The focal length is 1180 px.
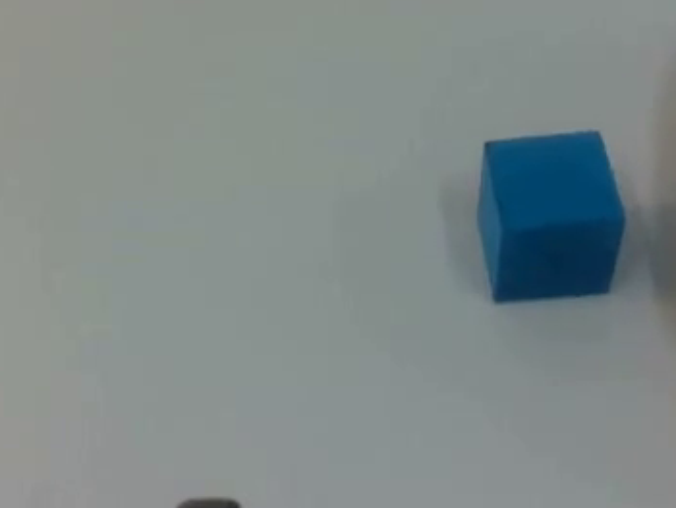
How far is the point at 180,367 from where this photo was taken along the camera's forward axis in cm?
49.3

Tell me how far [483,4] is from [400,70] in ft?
0.220

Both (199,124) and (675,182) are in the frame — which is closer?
(675,182)

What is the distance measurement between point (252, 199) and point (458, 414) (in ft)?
0.486

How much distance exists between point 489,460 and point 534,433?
0.071ft

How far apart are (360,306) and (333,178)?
77mm

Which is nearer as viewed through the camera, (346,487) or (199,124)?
(346,487)

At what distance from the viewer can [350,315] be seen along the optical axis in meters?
0.507

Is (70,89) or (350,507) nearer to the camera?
(350,507)

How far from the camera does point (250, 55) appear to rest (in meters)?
0.620

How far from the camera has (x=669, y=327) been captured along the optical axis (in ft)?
1.632

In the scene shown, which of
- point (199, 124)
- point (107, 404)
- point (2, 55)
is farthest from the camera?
point (2, 55)

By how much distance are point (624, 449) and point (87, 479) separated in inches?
8.18

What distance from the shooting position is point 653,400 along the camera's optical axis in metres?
0.475

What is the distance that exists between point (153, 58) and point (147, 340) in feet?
0.607

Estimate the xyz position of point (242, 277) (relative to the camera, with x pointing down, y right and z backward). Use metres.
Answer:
(0.010, -0.042, -0.523)

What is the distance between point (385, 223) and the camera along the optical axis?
1.774 feet

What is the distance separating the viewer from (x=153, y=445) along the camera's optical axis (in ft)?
1.538

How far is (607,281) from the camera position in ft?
1.651

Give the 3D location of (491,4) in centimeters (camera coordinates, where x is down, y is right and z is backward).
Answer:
(-13.3, 8.1, -63.7)

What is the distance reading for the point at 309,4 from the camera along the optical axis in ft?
2.113

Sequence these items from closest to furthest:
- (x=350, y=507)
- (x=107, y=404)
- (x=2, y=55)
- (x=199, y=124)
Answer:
(x=350, y=507) < (x=107, y=404) < (x=199, y=124) < (x=2, y=55)

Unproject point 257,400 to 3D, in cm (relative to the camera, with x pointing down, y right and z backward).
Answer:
(6.0, -3.3, -48.1)
